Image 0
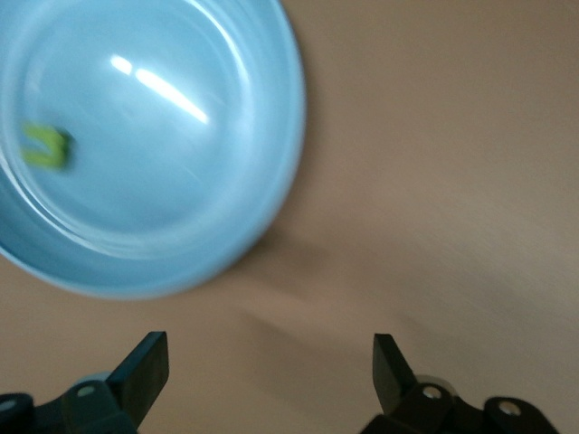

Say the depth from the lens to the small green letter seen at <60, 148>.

In camera coordinates, the small green letter seen at <60, 148> has a depth of 189 millimeters.

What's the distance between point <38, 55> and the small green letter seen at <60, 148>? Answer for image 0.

Point <38, 55> and the small green letter seen at <60, 148> sit about 52 millimeters from each other.

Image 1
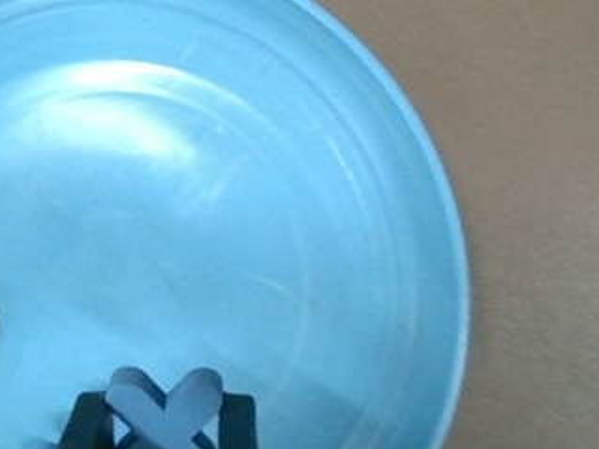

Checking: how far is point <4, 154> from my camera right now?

The distance from the camera to point <4, 154> is 204 millimeters.

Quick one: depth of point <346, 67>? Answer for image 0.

The camera sees point <346, 67> at a depth of 186 millimeters.

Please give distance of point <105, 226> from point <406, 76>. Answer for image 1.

Measured in 3D, the distance from point <105, 226> to point <406, 76> is 98 millimeters.

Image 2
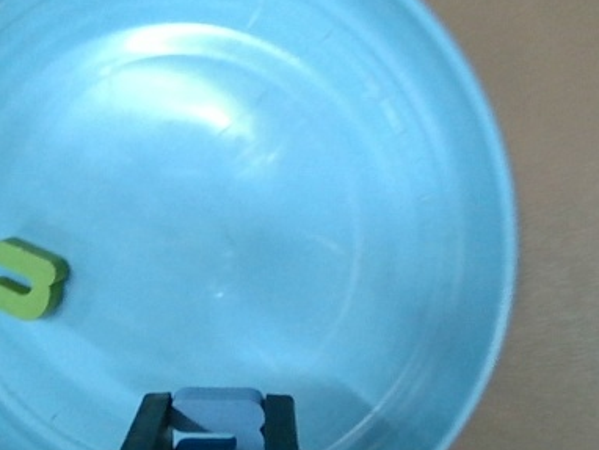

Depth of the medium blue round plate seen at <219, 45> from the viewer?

The estimated depth of the medium blue round plate seen at <219, 45> from the camera is 181 millimeters.

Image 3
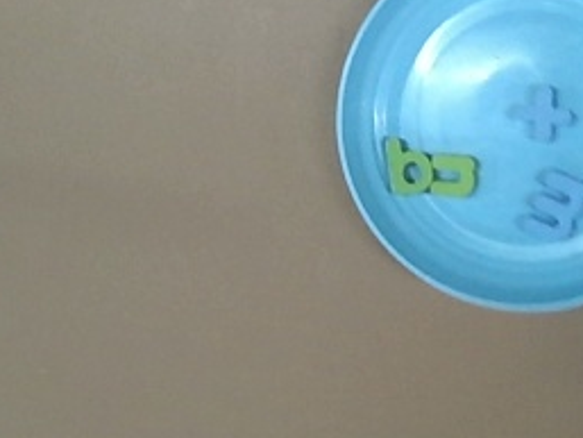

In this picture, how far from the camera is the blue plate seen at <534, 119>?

The camera sees the blue plate seen at <534, 119> at a depth of 460 millimeters.

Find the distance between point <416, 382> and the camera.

Relative to the camera, point <416, 382> sits at a depth of 508 millimeters.

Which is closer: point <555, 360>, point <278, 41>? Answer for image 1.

From the camera's viewpoint, the closer of point <555, 360> and point <278, 41> is point <278, 41>.

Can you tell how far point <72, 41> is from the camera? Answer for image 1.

Point <72, 41> has a depth from the camera of 198 millimeters.

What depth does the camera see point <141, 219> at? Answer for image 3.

By my estimate, point <141, 219> is 548 millimeters from the camera.

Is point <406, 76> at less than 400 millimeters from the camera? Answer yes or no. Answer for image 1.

yes

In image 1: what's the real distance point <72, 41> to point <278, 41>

Between point <72, 41> and point <278, 41>, the distance is 58 millimeters.

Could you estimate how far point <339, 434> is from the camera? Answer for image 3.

Along the camera's viewing axis, point <339, 434> is 526 millimeters out.

